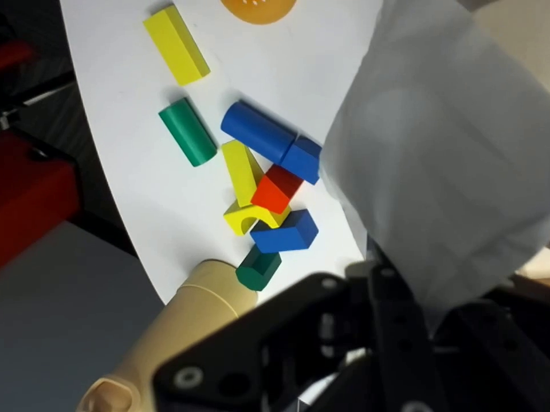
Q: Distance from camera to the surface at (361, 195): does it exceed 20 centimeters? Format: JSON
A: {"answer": false}
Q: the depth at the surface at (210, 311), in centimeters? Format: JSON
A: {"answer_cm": 49.9}
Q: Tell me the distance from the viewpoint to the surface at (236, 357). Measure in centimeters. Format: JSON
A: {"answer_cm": 9.2}
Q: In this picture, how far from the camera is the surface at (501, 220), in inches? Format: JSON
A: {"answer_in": 4.1}
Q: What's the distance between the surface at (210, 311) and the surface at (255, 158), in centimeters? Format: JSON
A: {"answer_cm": 19.7}
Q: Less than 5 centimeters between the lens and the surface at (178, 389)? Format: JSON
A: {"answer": false}
